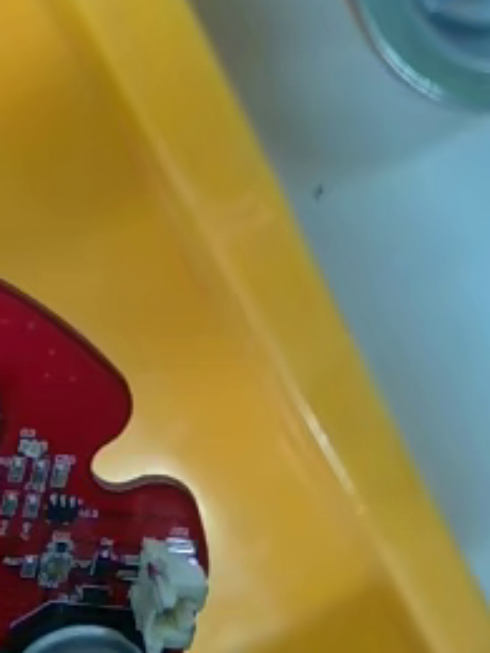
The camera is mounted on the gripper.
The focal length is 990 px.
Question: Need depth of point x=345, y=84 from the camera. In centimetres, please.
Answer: Roughly 24.5 cm

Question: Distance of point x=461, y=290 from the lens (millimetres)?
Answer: Roughly 279 mm

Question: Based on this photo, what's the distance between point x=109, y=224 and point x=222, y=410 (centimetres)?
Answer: Roughly 6.3 cm

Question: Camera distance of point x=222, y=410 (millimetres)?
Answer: Roughly 272 mm

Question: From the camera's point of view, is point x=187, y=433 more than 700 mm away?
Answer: No

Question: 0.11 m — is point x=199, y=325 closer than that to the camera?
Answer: No

